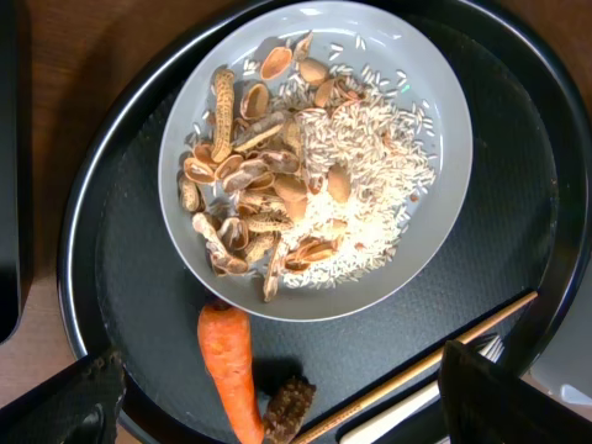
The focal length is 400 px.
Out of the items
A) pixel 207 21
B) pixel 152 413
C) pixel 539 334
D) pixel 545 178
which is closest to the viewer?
pixel 207 21

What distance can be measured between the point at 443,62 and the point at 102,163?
19.0cm

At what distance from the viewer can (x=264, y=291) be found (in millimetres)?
254

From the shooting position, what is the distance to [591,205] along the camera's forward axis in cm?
29.5

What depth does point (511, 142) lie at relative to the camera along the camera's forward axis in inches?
10.84

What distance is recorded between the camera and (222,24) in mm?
191

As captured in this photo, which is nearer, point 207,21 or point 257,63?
point 207,21

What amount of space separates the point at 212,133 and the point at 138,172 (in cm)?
4.7

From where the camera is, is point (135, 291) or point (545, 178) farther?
point (545, 178)

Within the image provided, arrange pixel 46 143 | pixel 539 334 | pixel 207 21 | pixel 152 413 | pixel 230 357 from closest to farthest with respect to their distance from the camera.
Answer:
1. pixel 207 21
2. pixel 46 143
3. pixel 230 357
4. pixel 152 413
5. pixel 539 334

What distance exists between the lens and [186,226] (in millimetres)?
225

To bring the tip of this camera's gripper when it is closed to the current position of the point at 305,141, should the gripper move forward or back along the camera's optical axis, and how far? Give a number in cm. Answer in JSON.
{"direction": "forward", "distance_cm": 12.2}

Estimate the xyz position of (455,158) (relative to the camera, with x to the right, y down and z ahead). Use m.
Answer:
(0.099, -0.039, 0.251)

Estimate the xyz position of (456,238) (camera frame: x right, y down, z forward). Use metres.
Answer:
(0.115, 0.012, 0.289)

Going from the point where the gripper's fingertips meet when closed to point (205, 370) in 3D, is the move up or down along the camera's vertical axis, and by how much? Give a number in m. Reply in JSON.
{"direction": "down", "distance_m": 0.070}

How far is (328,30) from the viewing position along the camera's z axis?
0.211m

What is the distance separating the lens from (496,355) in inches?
13.09

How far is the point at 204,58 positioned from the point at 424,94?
13.0 centimetres

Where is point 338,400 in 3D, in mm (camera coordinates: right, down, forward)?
(33, 140, 316)

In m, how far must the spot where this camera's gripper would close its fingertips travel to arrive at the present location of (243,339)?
0.156

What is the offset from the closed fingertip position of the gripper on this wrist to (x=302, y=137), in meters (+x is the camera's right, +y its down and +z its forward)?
(0.007, -0.079, 0.122)

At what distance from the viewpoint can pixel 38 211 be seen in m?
0.221

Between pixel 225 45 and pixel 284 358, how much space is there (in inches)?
8.28

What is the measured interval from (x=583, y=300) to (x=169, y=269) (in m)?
0.336

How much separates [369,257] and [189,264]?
12.0 cm

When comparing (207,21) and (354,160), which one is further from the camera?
(354,160)

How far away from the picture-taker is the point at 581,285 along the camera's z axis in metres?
0.343
